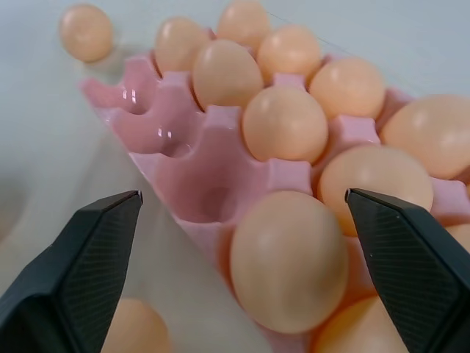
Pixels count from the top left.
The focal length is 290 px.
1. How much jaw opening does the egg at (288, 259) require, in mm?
The real-world width of the egg at (288, 259) is close to 39 mm.
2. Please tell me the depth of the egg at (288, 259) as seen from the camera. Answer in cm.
The egg at (288, 259) appears at a camera distance of 8.9 cm.
